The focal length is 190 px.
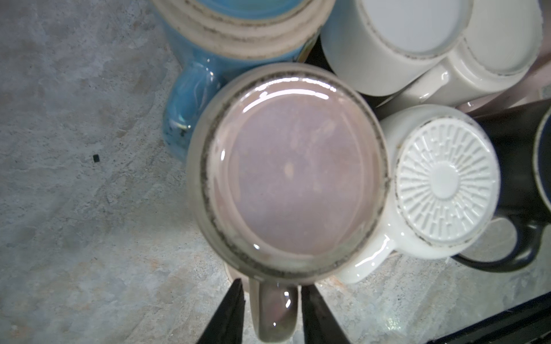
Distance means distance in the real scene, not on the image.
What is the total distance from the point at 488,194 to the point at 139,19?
0.964 ft

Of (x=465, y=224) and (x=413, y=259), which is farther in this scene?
(x=413, y=259)

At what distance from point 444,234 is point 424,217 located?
1.6 cm

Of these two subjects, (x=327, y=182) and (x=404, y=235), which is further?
(x=404, y=235)

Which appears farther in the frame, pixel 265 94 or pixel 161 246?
pixel 161 246

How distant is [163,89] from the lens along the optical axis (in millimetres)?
176

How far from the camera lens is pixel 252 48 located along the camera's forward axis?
0.077 metres

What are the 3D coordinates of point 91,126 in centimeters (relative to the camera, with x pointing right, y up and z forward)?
(-15.6, 4.2, 16.8)

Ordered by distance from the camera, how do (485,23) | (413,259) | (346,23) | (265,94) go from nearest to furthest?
(265,94) < (346,23) < (485,23) < (413,259)

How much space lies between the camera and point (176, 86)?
85 mm

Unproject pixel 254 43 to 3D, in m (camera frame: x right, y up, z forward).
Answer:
(-0.007, 0.049, 0.076)

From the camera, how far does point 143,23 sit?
173 mm

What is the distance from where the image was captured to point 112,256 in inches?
6.72

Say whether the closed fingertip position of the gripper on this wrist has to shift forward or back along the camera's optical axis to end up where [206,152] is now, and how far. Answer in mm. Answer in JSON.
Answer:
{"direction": "back", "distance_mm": 30}

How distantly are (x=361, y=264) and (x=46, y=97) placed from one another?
0.901ft

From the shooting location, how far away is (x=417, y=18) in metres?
0.097

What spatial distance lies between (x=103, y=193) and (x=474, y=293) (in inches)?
15.99

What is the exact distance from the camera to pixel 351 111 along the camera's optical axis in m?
0.076

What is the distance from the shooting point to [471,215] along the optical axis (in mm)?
118

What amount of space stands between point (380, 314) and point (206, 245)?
197 mm

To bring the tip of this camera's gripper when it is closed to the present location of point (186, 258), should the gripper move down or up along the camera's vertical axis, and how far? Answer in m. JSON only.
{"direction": "down", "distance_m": 0.019}

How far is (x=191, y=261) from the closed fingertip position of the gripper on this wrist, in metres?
0.116

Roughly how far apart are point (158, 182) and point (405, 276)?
0.272 meters

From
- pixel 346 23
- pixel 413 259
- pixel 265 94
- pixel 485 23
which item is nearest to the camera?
pixel 265 94

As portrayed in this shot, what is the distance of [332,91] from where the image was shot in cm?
7.4

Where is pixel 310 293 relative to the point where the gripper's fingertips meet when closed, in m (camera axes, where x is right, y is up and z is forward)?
(0.017, 0.006, -0.013)

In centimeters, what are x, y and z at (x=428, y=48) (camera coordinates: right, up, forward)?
(8.0, 6.1, 9.8)
